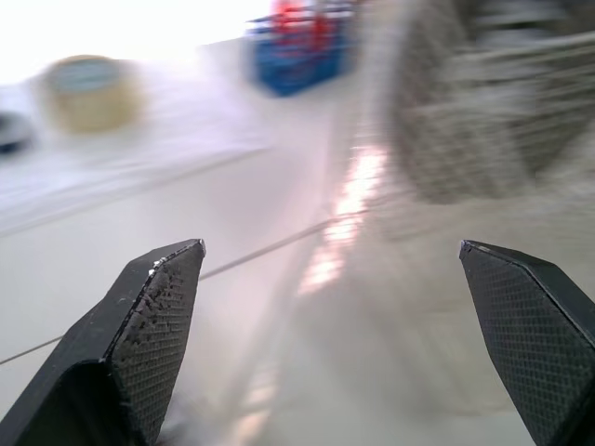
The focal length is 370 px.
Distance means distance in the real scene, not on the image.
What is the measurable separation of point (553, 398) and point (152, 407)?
0.073 m

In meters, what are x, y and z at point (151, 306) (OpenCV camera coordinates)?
(-0.028, 0.016, 0.068)

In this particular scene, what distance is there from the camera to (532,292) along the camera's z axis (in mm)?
71

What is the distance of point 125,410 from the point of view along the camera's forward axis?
0.061 metres

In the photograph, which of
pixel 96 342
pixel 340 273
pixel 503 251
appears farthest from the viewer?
pixel 340 273

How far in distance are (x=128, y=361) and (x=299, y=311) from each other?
22.9cm

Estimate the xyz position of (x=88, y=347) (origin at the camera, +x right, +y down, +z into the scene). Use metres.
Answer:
(-0.034, 0.020, 0.058)

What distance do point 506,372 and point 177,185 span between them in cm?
34.3

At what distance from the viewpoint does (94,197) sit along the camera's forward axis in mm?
357

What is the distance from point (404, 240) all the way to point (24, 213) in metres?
0.354

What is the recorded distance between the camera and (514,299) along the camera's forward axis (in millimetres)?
77

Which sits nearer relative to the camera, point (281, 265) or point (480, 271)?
point (480, 271)

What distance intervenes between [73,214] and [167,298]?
32.4 centimetres

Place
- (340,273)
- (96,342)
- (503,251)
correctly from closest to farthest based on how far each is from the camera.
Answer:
(96,342) < (503,251) < (340,273)

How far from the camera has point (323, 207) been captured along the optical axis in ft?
1.164

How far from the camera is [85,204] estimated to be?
350 mm

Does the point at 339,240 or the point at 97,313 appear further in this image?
the point at 339,240

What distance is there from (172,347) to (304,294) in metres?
0.221

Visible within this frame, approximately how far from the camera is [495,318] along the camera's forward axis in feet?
0.279

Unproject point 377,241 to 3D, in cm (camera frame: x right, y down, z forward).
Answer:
(7.0, 1.7, 32.8)

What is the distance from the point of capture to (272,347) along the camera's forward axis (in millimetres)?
264

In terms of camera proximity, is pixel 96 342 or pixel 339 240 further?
pixel 339 240

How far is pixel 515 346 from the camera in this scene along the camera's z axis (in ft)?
0.250
